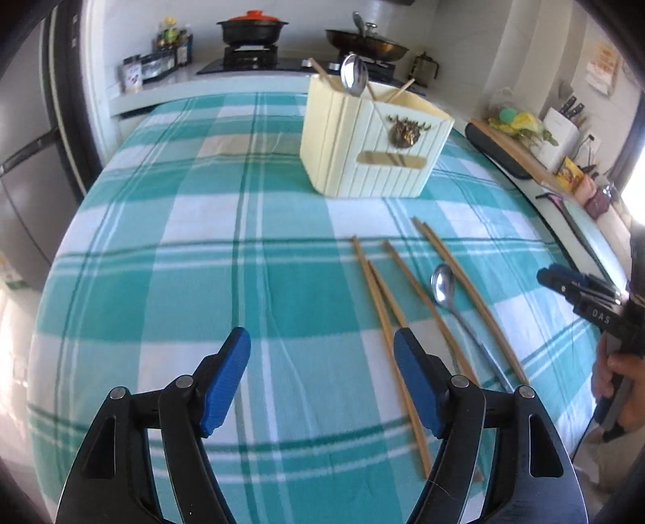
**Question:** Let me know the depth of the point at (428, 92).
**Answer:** 78.3 cm

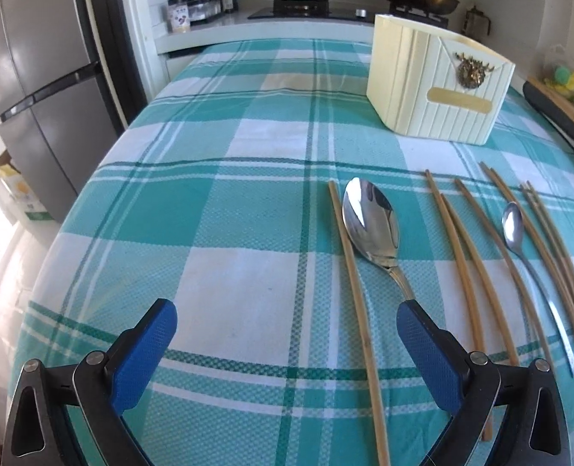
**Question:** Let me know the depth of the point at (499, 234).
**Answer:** 18.1 cm

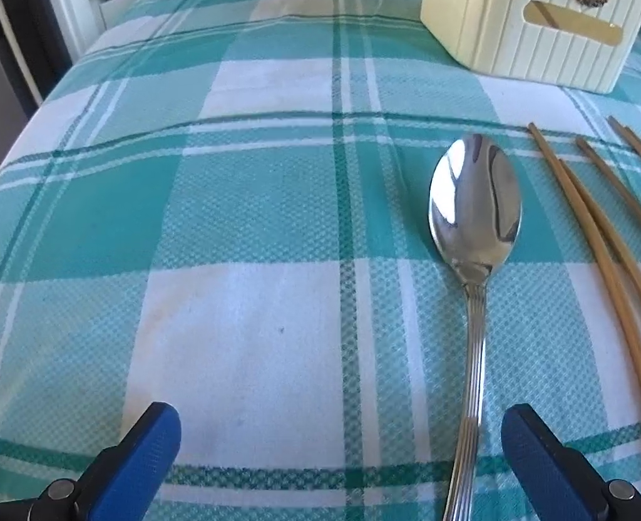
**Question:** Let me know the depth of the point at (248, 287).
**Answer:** 14.1 cm

